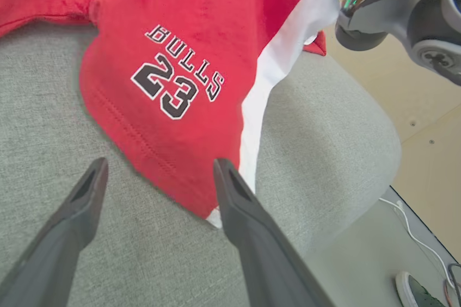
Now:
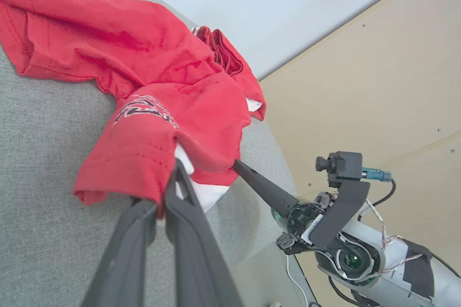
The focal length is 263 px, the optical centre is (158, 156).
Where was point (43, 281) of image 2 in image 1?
hidden
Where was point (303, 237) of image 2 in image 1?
moved
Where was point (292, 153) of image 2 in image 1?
[379, 88]
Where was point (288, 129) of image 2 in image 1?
[366, 61]
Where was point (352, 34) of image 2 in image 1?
out of view
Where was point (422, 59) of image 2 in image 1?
out of view
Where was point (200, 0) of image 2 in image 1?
out of view
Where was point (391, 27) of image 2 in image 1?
out of view
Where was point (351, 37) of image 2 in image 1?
out of view
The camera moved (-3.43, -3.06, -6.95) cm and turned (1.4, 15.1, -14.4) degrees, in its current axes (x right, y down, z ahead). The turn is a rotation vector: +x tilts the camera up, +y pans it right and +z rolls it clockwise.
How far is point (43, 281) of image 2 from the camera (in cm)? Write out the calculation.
In image 1: hidden, so can't triangulate
Depth ≈ 15.9 cm
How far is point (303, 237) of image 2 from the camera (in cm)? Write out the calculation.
In image 1: it moved, so can't triangulate
Depth ≈ 25.6 cm
